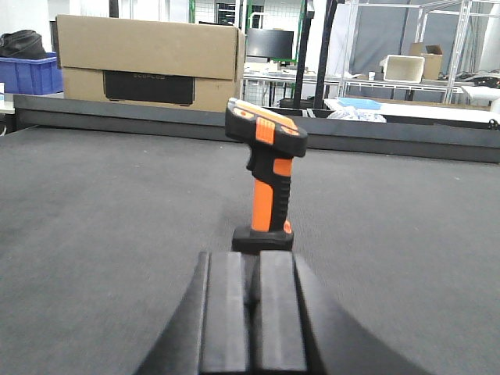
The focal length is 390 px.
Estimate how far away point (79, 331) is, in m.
0.327
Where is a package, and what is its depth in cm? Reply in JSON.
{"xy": [148, 62], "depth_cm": 101.5}
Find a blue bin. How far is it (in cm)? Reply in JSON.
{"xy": [33, 77], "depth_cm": 166.1}
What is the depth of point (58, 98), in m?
1.022
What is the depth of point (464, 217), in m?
0.621
